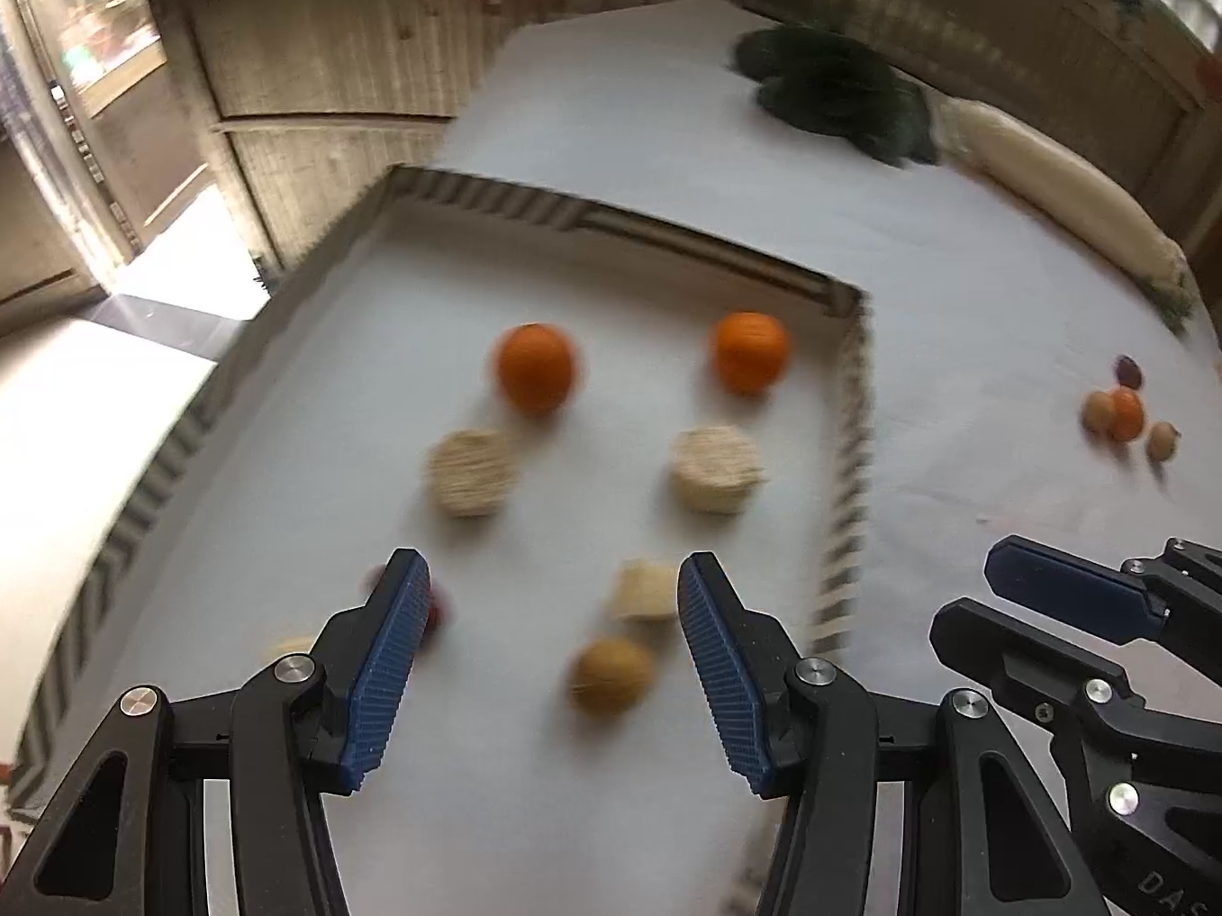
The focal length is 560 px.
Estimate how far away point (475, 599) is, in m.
0.172
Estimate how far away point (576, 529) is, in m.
0.185
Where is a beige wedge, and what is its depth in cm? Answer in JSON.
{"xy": [645, 590], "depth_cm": 15.1}
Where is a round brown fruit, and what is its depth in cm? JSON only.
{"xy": [611, 674], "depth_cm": 14.1}
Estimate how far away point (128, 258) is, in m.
1.377
